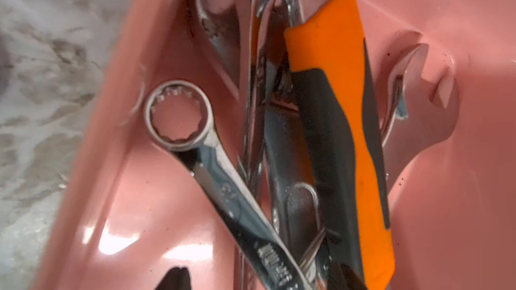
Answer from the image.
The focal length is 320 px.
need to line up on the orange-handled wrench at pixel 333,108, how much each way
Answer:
2.1 centimetres to the right, then 4.3 centimetres up
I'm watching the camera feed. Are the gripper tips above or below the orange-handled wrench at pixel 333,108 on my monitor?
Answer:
below
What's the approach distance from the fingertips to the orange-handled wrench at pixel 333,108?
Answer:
2.0 centimetres
